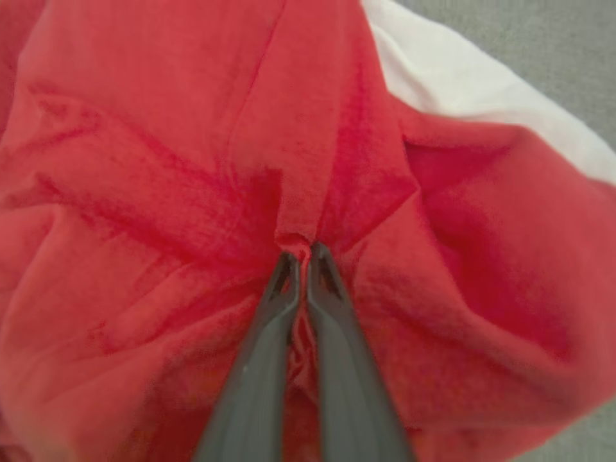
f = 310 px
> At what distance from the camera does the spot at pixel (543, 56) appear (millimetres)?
120
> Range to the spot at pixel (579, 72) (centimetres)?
11.9
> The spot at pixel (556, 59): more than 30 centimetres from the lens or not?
no
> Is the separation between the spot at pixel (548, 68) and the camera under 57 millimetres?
no
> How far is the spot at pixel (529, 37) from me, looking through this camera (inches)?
4.8
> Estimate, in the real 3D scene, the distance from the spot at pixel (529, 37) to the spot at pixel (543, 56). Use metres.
0.010
